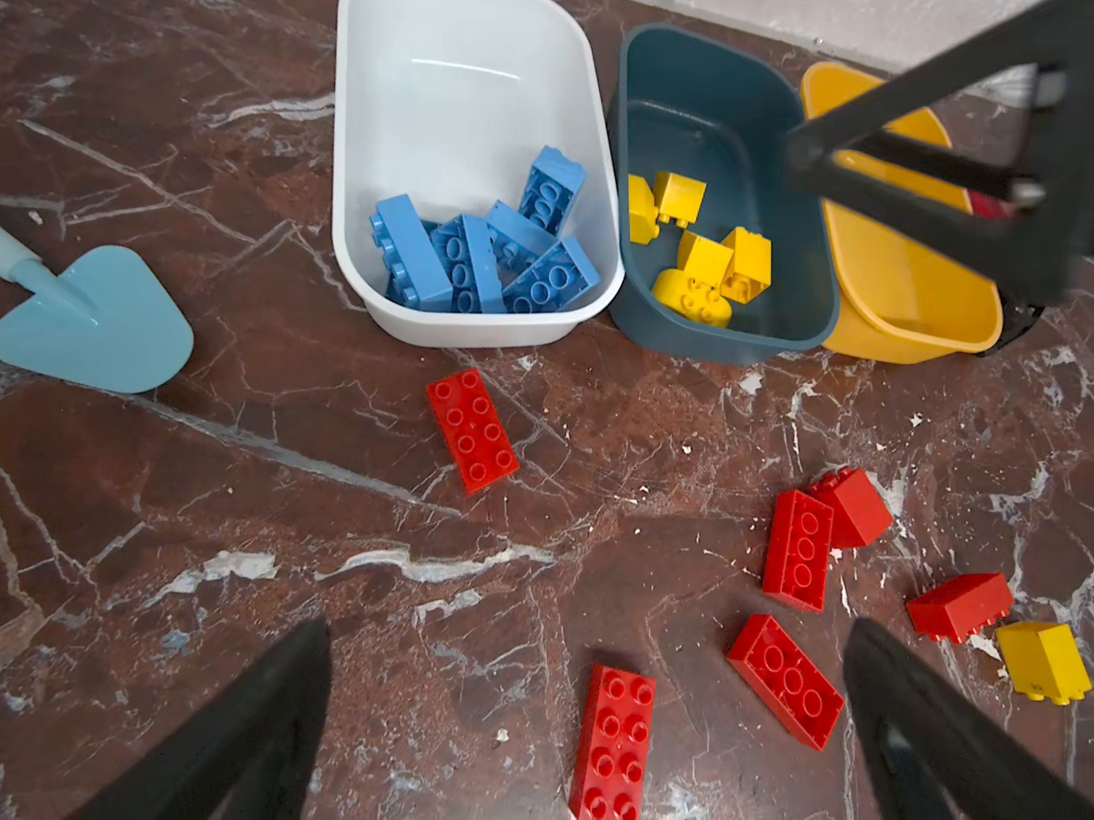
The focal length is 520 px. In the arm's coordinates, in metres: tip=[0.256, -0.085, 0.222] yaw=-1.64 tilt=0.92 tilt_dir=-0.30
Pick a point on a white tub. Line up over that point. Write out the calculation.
White tub: pixel (469, 84)
Going straight down, the gripper lands at: (464, 624)
Error right in the image ≈ -0.030 m
Error up in the image ≈ 0.353 m
Image right, in the arm's axes = (cos(yaw), sin(yaw)) = (cos(-1.64), sin(-1.64)) = (-0.069, -0.998)
Image up, in the arm's axes = (-sin(yaw), cos(yaw)) = (0.998, -0.069)
Move = error right · image right + error up · image up = -0.030 · (-0.069, -0.998) + 0.353 · (0.998, -0.069) = (0.354, 0.006) m
Target = tip + move = (0.256, -0.085) + (0.354, 0.006) = (0.610, -0.079) m
Distance to move = √(0.354² + 0.006²) = 0.354 m
Already lined up (within 0.02 m)? 0.354 ≥ 0.02, so no
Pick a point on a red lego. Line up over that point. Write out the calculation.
Red lego: pixel (767, 658)
Going straight down, the gripper lands at: (464, 624)
Error right in the image ≈ 0.179 m
Error up in the image ≈ -0.019 m
Image right, in the arm's axes = (cos(yaw), sin(yaw)) = (cos(-1.64), sin(-1.64)) = (-0.069, -0.998)
Image up, in the arm's axes = (-sin(yaw), cos(yaw)) = (0.998, -0.069)
Move = error right · image right + error up · image up = 0.179 · (-0.069, -0.998) + (-0.019) · (0.998, -0.069) = (-0.031, -0.177) m
Target = tip + move = (0.256, -0.085) + (-0.031, -0.177) = (0.225, -0.262) m
Distance to move = √((-0.031)² + (-0.177)²) = 0.180 m
Already lined up (within 0.02 m)? 0.180 ≥ 0.02, so no
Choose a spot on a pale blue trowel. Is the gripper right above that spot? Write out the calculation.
Pale blue trowel: pixel (99, 331)
Going straight down, the gripper lands at: (464, 624)
Error right in the image ≈ -0.201 m
Error up in the image ≈ 0.131 m
Image right, in the arm's axes = (cos(yaw), sin(yaw)) = (cos(-1.64), sin(-1.64)) = (-0.069, -0.998)
Image up, in the arm's axes = (-sin(yaw), cos(yaw)) = (0.998, -0.069)
Move = error right · image right + error up · image up = -0.201 · (-0.069, -0.998) + 0.131 · (0.998, -0.069) = (0.145, 0.192) m
Target = tip + move = (0.256, -0.085) + (0.145, 0.192) = (0.401, 0.107) m
Distance to move = √(0.145² + 0.192²) = 0.241 m
Lined up (within 0.02 m)? 0.241 ≥ 0.02, so no
